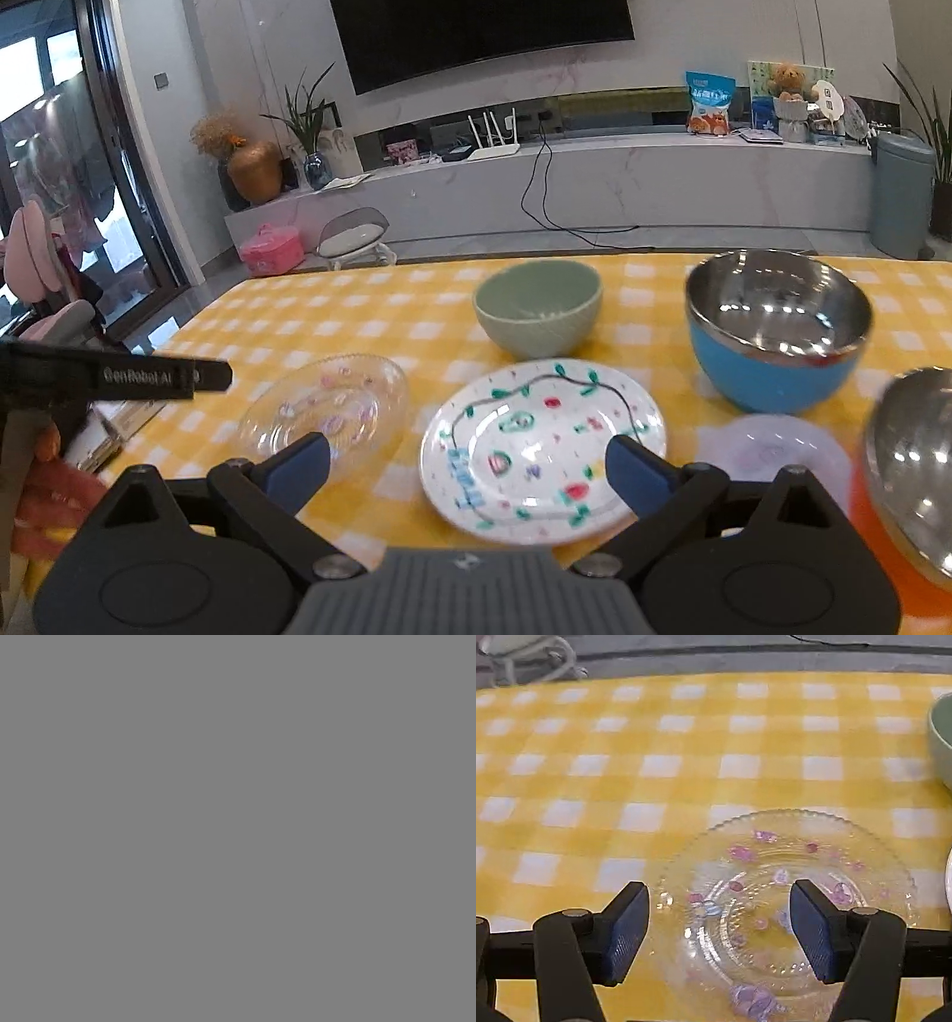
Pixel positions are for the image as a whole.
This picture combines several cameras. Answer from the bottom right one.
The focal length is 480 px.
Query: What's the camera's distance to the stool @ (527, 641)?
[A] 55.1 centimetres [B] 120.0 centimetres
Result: [B]
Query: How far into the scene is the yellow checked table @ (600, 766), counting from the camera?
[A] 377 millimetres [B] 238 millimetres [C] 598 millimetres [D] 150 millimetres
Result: [A]
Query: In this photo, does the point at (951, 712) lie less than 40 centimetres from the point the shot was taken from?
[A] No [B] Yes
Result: [B]
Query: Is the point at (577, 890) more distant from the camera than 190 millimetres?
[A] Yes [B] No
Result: [A]
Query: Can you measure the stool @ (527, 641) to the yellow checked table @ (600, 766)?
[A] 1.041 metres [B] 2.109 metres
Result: [A]
